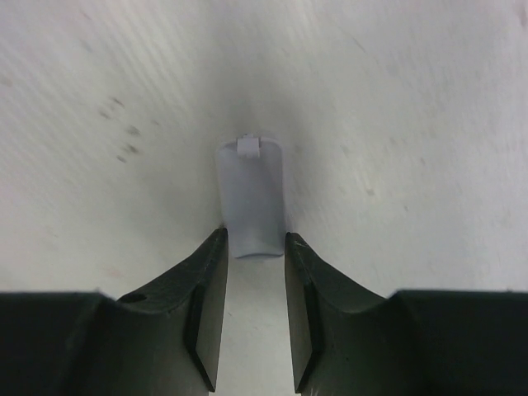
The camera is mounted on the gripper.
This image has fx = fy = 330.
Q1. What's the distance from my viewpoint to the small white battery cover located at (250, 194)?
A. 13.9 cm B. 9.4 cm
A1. A.

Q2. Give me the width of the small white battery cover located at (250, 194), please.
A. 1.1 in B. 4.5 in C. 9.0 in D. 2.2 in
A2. A.

